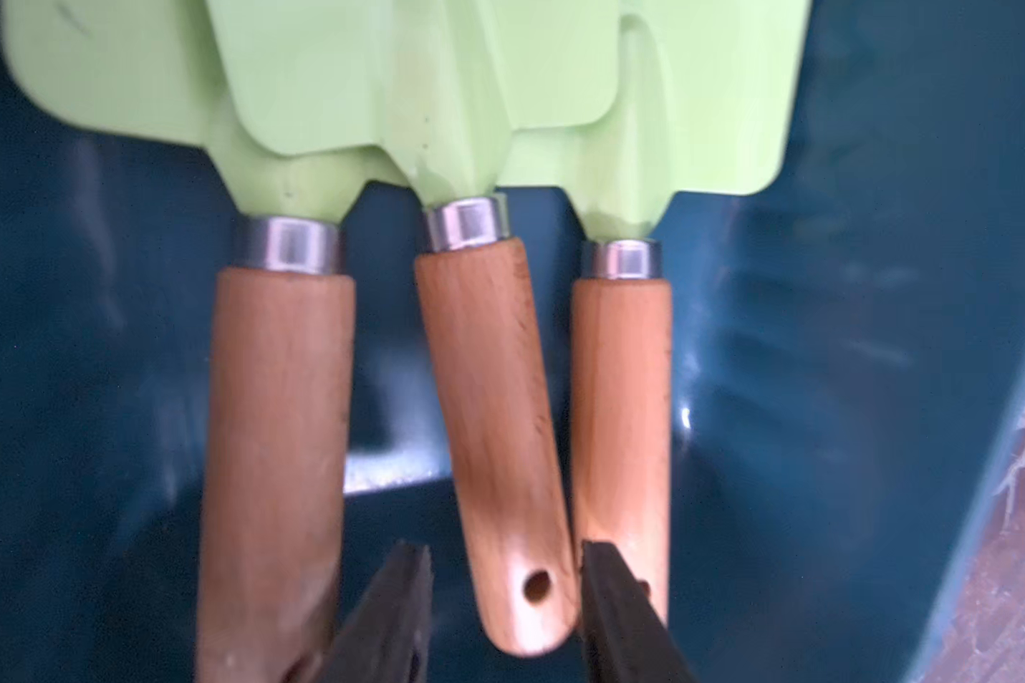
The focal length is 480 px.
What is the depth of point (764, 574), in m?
0.119
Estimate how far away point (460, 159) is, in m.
0.092
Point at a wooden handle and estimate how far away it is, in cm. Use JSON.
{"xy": [475, 285], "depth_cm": 8.9}
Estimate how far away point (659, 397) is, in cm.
10.6
